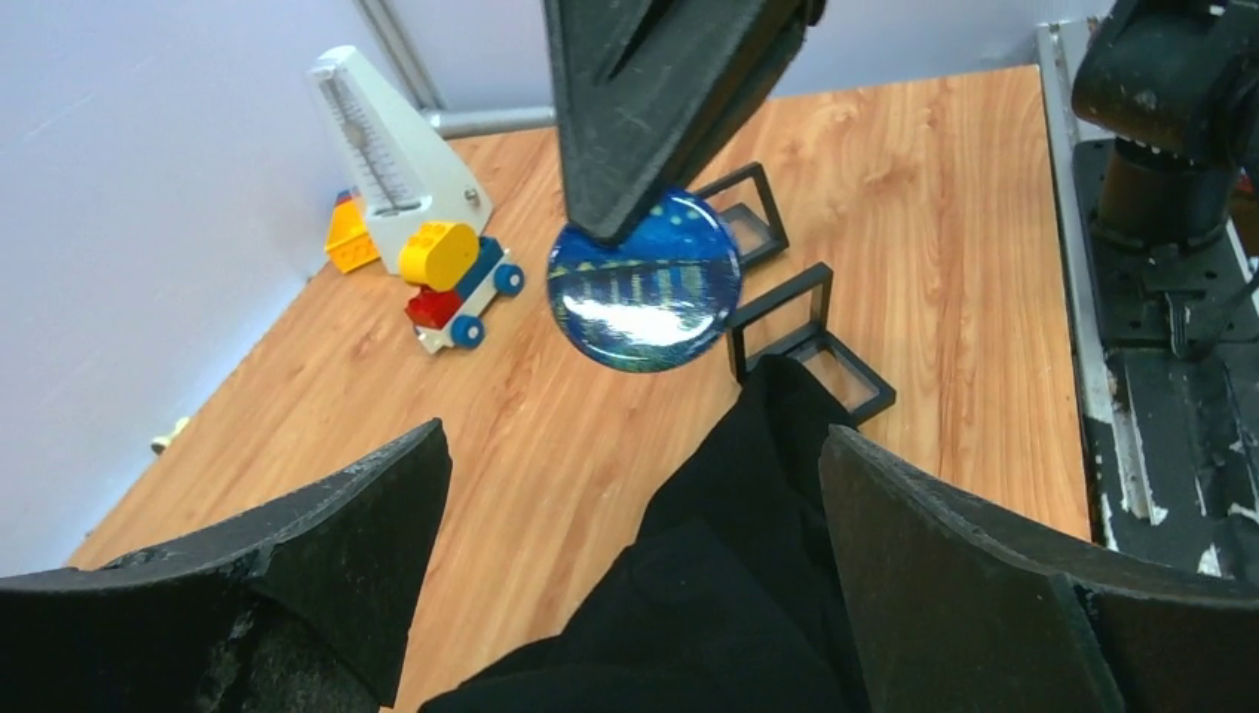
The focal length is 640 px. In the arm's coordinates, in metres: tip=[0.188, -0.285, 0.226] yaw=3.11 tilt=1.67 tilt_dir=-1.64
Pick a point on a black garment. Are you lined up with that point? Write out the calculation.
Black garment: pixel (705, 630)
Spot straight below the gripper: (635, 437)
Offset right in the picture ≈ -0.014 m, ignoring height (the point only appears right of the landing spot because of the viewpoint)
Offset up in the picture ≈ 0.004 m
Picture right, in the arm's axes = (cos(yaw), sin(yaw)) = (cos(3.11), sin(3.11)) = (-1.000, 0.032)
Picture up, in the arm's axes = (-sin(yaw), cos(yaw)) = (-0.032, -1.000)
Move = offset right × picture right + offset up × picture up = -0.014 × (-1.000, 0.032) + 0.004 × (-0.032, -1.000) = (0.014, -0.004) m
Target = tip + move = (0.188, -0.285) + (0.014, -0.004) = (0.202, -0.289) m
Distance to move = √(0.014² + (-0.004)²) = 0.015 m
Lined up (within 0.02 m)? 0.015 < 0.02, so yes
